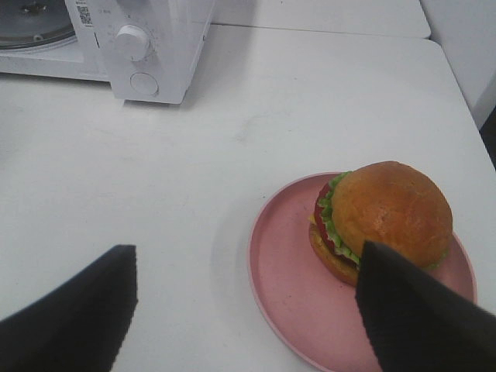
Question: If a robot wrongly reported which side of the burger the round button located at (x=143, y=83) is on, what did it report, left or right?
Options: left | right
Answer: right

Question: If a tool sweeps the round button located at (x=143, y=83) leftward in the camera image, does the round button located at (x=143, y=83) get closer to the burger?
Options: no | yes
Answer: no

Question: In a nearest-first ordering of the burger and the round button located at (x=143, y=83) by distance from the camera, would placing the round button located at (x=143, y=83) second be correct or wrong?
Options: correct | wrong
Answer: correct

